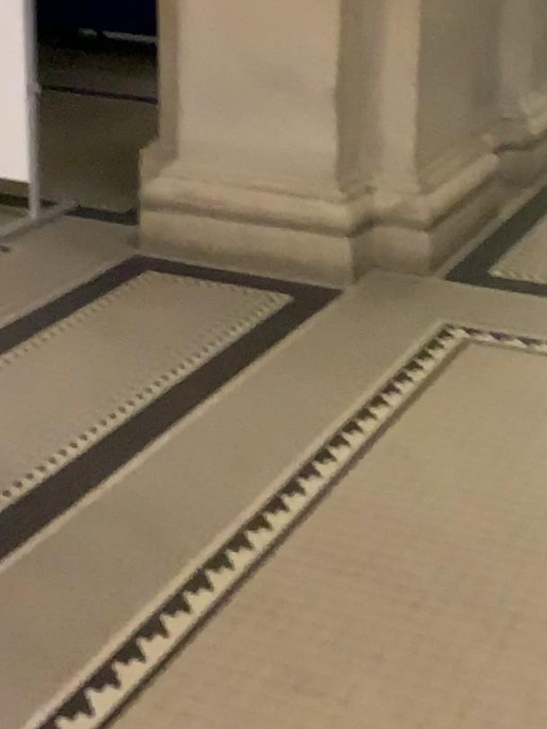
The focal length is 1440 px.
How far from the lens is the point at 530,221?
471cm

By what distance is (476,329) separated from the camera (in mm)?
3895

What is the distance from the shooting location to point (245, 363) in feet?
12.1

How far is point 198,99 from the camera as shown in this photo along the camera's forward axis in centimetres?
427

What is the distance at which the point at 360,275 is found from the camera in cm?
423

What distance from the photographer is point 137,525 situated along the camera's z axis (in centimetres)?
292

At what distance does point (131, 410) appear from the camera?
342cm

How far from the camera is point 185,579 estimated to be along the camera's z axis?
271cm

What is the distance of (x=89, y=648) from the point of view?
8.27 feet
